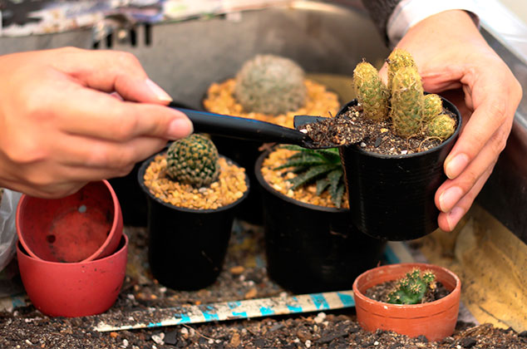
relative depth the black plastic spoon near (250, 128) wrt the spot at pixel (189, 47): -15 in.
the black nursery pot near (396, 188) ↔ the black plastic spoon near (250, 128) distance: 4 in.
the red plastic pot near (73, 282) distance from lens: 25 in.
